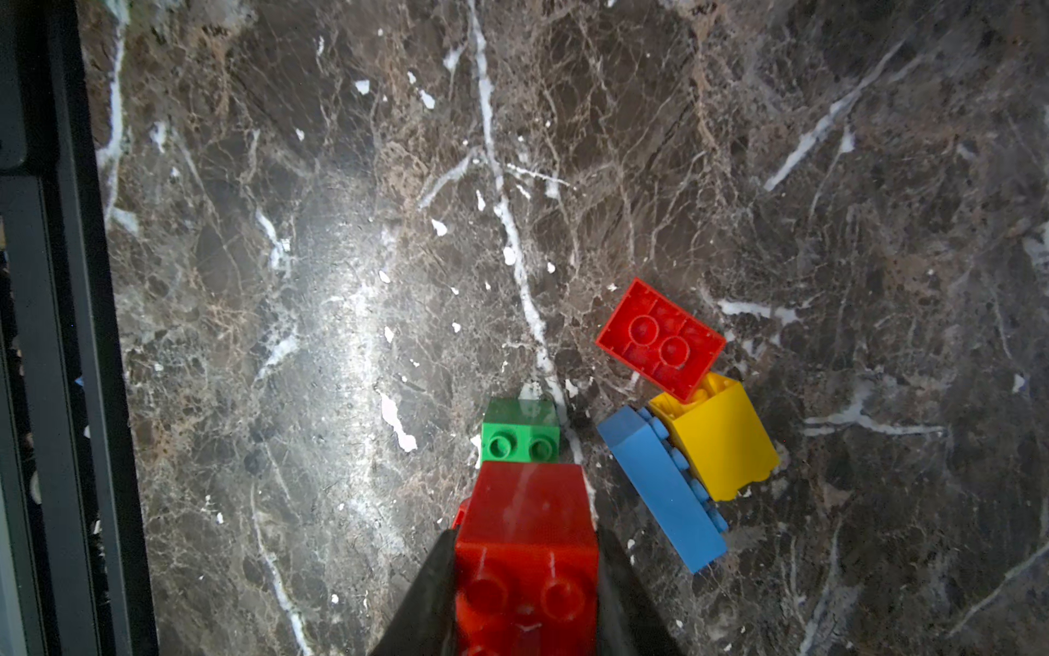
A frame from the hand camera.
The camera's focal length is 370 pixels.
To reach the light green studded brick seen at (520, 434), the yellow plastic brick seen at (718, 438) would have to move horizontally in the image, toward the left.
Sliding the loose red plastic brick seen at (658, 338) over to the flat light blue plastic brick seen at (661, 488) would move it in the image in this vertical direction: down.
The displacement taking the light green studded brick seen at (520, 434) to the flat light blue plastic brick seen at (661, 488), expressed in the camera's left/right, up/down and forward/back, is 6.0 centimetres to the right, 2.3 centimetres down and 0.9 centimetres forward.
